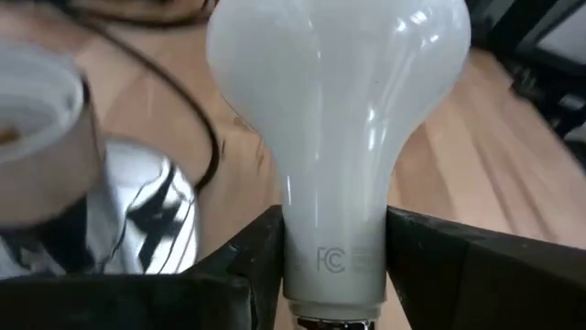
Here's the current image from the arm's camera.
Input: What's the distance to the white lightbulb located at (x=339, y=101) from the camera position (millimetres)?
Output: 89 millimetres
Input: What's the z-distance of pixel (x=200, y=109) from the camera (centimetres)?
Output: 18.8 centimetres
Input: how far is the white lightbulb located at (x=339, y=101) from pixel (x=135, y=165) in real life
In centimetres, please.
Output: 10.8 centimetres
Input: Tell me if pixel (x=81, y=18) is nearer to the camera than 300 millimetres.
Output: Yes
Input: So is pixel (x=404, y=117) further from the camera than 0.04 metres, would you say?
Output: Yes
